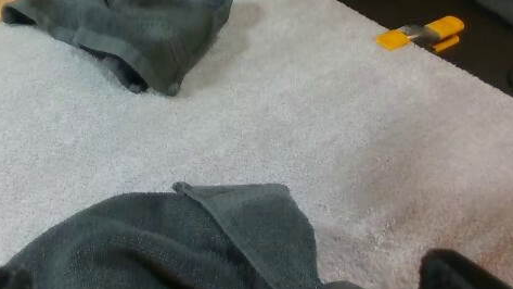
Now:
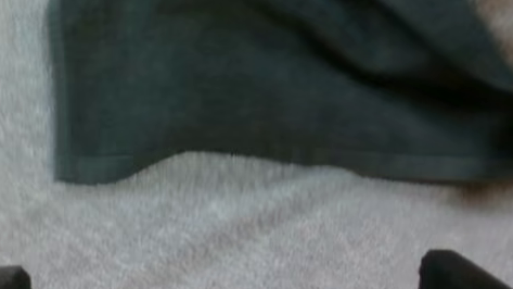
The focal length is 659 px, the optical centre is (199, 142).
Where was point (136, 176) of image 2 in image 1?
out of view
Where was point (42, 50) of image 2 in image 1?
out of view
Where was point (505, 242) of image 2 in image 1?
out of view
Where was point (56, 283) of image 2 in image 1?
out of view
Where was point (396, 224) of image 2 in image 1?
out of view
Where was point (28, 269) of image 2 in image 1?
out of view
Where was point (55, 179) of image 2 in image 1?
out of view
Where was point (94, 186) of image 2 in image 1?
out of view
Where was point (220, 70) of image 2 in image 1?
out of view
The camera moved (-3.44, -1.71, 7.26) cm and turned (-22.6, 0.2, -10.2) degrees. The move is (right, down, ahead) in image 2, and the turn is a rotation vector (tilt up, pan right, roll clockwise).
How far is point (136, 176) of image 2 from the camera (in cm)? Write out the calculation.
In image 1: out of view, so can't triangulate
Depth ~ 36.3 cm
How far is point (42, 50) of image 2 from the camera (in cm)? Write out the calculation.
In image 1: out of view, so can't triangulate
Depth ~ 38.5 cm
